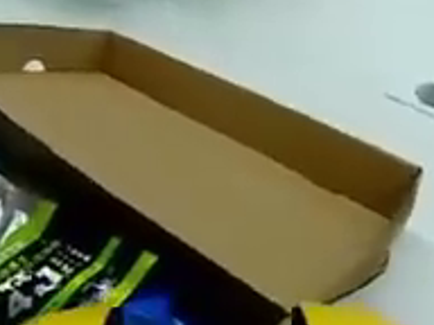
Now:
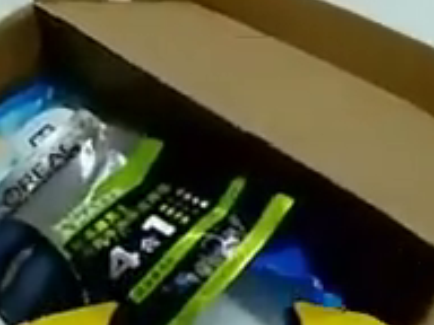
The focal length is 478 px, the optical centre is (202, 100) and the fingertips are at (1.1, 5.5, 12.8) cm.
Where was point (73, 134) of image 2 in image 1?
out of view
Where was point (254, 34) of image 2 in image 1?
[153, 106]
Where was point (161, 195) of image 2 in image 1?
[53, 249]
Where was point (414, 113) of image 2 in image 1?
[294, 179]
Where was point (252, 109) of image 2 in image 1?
[129, 179]
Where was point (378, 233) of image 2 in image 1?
[221, 285]
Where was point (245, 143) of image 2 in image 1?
[119, 208]
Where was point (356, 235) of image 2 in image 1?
[206, 287]
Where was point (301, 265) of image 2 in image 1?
[163, 310]
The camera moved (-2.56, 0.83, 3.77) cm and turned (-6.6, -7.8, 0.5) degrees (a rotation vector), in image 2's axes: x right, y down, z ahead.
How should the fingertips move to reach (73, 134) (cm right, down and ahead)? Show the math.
Match in image 1: out of view, so can't triangulate
Estimated depth ≈ 27.3 cm
Right of the camera ≈ -7.6 cm
Down from the camera ≈ 2.0 cm
Offset = (right, down, depth) - fingertips = (-7.6, 2.0, 27.3) - (1.1, 5.5, 12.8) = (-8.7, -3.5, 14.5) cm
Between the fingers? no
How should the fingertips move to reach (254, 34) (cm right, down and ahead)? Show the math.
Match in image 1: (153, 106)
Lens distortion: small
Corrected for the turn = (153, 106) rotated by (6.6, 7.8, -0.5) degrees = (218, 51)
Parallax in x = 218 - 254 = -36 px
Pixels from centre = 218 - 202 = 16 px
Depth = (focal length × move right - pixels from centre × move ahead) / parallax = (478 × (-2.56) - 16 × 3.77) / (-36) = (-1223.68 - 60.32) / (-36) = -1284 / (-36) = 35.7 cm
Right of the camera = (x - centre x) × depth / focal length = (254 - 202) × 35.7 / 478 = 3.9 cm
Down from the camera = (y - centre y) × depth / focal length = (34 - 100) × 35.7 / 478 = -4.9 cm
Offset = (right, down, depth) - fingertips = (3.9, -4.9, 35.7) - (1.1, 5.5, 12.8) = (2.8, -10.4, 22.9) cm
Between the fingers? no
